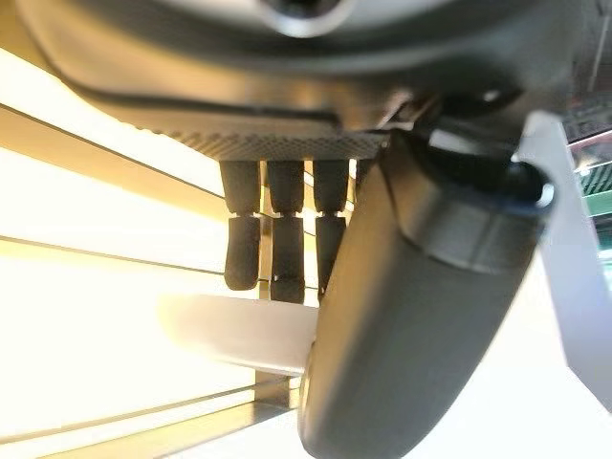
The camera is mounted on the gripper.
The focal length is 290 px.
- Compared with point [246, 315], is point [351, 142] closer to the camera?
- Yes
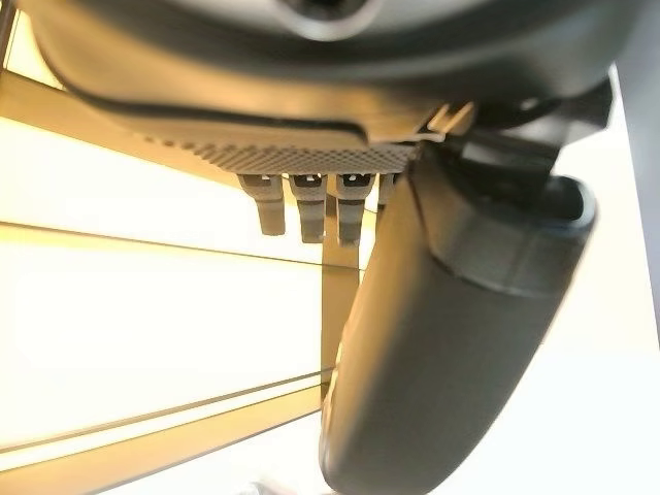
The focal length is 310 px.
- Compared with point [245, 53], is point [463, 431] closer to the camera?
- No
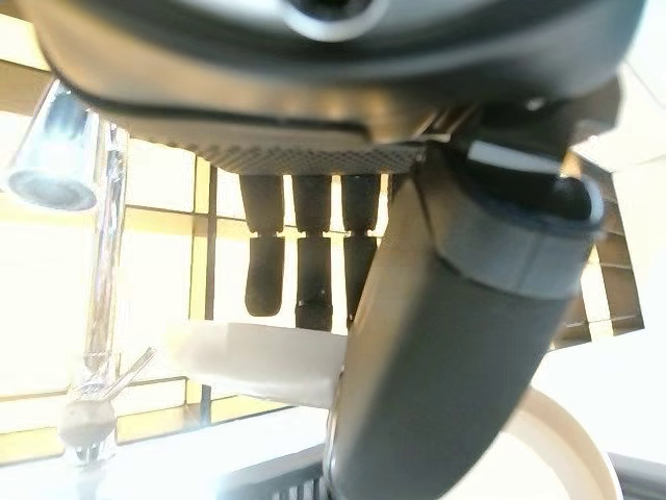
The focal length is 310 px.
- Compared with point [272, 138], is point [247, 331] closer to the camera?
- No
